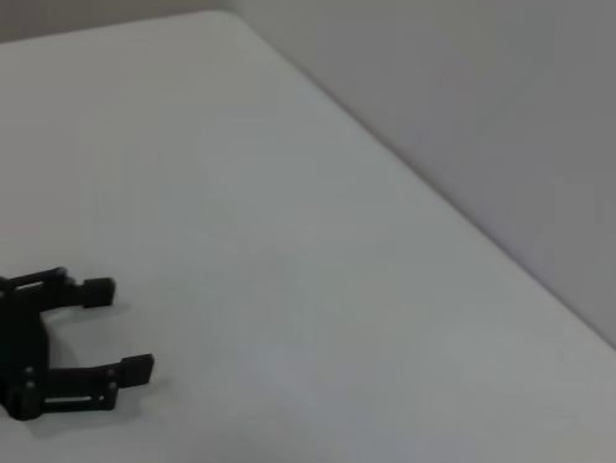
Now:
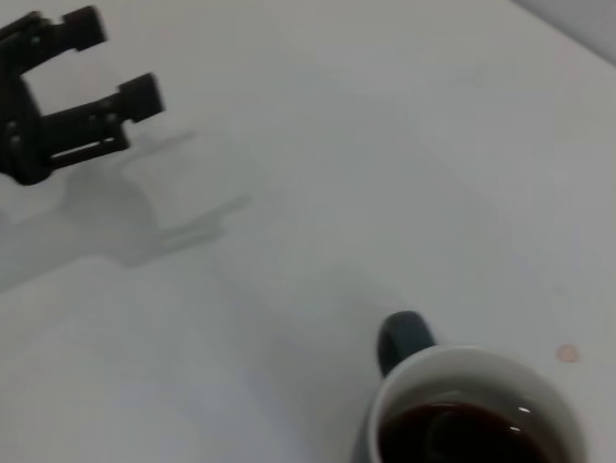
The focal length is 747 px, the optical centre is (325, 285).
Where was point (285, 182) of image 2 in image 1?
[201, 333]
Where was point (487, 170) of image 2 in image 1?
[388, 342]
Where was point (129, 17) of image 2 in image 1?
[71, 151]
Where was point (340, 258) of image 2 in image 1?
[245, 415]
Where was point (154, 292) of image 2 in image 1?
[58, 434]
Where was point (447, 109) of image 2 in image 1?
[358, 279]
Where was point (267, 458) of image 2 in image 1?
out of view
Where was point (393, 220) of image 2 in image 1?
[299, 382]
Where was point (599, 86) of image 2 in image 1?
[491, 275]
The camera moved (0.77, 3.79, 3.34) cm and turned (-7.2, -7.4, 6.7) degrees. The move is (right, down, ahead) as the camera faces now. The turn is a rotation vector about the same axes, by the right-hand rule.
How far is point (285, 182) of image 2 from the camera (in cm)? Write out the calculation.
Match in image 1: (201, 333)
Lens distortion: small
With the camera's turn undone = (201, 333) rotated by (7.2, 7.4, -6.7) degrees = (299, 247)
Disparity in y = 247 - 182 = 65 px
Pixels from centre = 247 - 285 = -38 px
Depth = (focal length · move down - pixels from centre · move ahead) / disparity = (747 · 3.79 - (-38) · 3.34) / 65 = (2831.13 - (-126.92)) / 65 = 2958.05 / 65 = 45.5 cm
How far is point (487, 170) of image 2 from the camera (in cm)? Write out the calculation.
Match in image 1: (388, 342)
Lens distortion: small
With the camera's turn undone = (388, 342) rotated by (7.2, 7.4, -6.7) degrees = (487, 235)
Disparity in y = 235 - 170 = 65 px
Pixels from centre = 235 - 285 = -50 px
Depth = (focal length · move down - pixels from centre · move ahead) / disparity = (747 · 3.79 - (-50) · 3.34) / 65 = (2831.13 - (-167)) / 65 = 2998.13 / 65 = 46.1 cm
